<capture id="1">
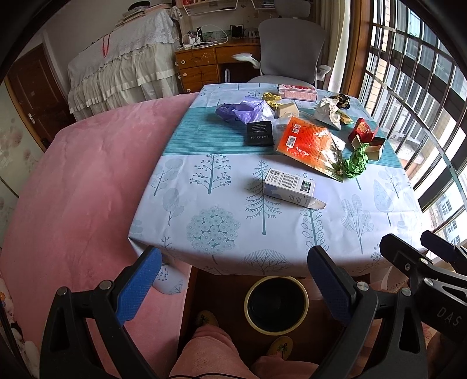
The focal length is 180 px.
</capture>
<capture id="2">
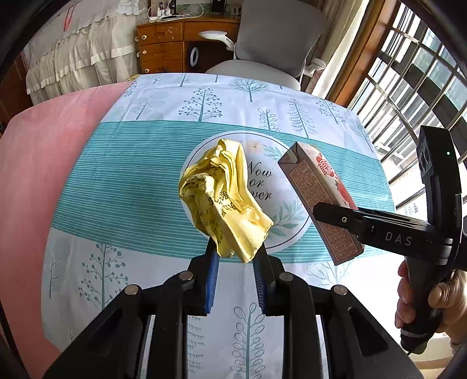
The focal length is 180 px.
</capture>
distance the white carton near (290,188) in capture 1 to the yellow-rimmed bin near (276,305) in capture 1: 671 millimeters.
